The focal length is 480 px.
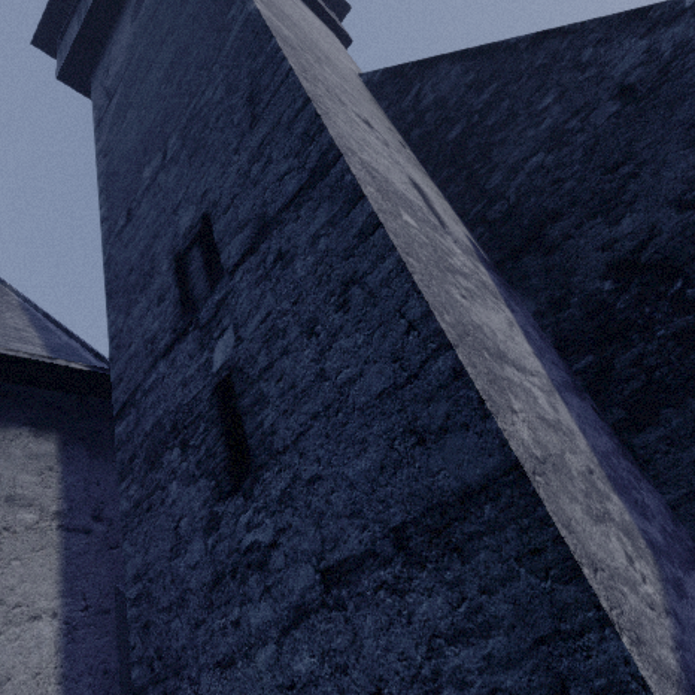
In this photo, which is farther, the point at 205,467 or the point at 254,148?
the point at 254,148

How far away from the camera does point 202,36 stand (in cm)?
549

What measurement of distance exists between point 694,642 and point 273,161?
3.84 meters

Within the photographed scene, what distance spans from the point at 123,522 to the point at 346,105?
170 inches

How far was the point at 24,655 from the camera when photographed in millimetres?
3712

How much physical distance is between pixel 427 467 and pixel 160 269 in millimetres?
3692

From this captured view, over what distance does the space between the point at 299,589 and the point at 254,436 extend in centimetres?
101

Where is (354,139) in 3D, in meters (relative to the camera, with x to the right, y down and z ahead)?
(0.06, -1.59, 3.84)

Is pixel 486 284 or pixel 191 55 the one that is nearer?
pixel 486 284

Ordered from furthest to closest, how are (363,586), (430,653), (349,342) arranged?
1. (349,342)
2. (363,586)
3. (430,653)

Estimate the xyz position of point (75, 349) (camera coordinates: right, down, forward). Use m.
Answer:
(-3.64, 0.06, 6.58)

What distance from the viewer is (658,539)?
2569 mm

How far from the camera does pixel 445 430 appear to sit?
6.91 ft

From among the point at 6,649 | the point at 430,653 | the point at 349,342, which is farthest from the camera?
the point at 6,649

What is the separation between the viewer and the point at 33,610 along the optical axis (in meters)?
3.94

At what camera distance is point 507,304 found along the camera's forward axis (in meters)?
4.01

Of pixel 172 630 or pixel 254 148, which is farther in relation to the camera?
pixel 254 148

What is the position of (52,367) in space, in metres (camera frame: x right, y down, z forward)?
(-2.95, 0.22, 4.91)

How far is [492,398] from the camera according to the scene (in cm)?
211

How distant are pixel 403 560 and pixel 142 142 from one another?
19.4 ft

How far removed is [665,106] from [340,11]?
879cm

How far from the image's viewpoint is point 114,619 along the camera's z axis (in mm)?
4274

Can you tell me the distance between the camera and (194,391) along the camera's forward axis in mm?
3765
